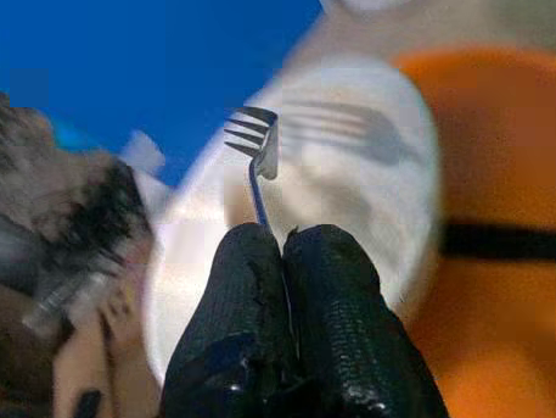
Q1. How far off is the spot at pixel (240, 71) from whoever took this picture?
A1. 38.2cm

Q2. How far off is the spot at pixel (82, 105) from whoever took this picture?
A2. 35.9cm

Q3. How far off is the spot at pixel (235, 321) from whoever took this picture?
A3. 6.5cm

